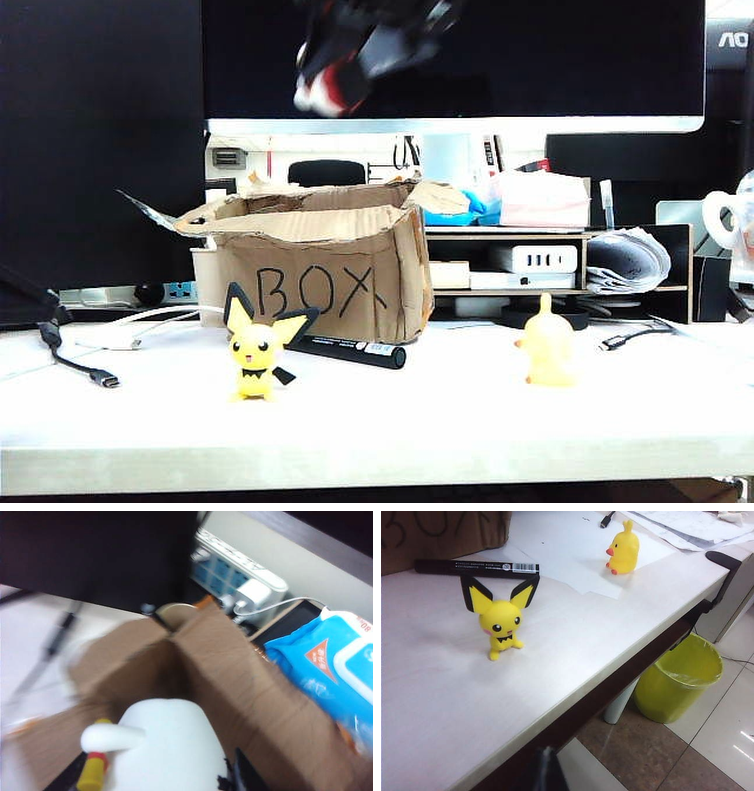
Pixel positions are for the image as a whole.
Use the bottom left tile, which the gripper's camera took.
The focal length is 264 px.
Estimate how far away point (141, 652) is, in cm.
24.8
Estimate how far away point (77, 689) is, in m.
0.23
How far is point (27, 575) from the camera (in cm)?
39.9
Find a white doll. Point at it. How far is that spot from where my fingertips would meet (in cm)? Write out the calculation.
Where the fingertips would meet: at (165, 753), depth: about 9.6 cm
White doll: at (169, 750), depth: about 8.1 cm
Ahead = object depth - fingertip depth = 8.1 - 9.6 = -1.5 cm
Right of the fingertips: about 0.3 cm
Down from the fingertips: about -0.7 cm
Distance = sqrt(ahead^2 + right^2 + down^2) = sqrt((-1.5)^2 + 0.3^2 + (-0.7)^2) = 1.7 cm
